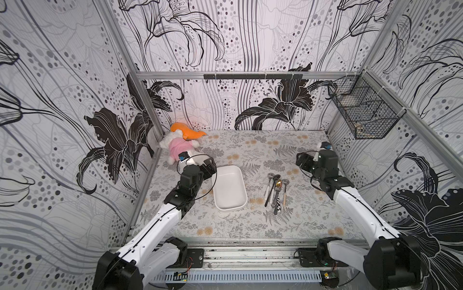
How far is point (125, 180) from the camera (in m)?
0.883
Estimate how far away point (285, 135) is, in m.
1.224
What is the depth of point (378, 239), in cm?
42.1
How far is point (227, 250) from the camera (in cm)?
78.6
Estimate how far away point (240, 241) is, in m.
0.819
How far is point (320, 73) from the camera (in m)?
0.951
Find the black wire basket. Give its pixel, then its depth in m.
(366, 108), 0.900 m
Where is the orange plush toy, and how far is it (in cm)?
(188, 133), 117.4 cm
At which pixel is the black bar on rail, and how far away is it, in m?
(213, 76), 0.927 m
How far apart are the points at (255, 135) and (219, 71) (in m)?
0.481
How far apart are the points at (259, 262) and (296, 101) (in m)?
0.892
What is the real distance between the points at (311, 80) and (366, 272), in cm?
89.0
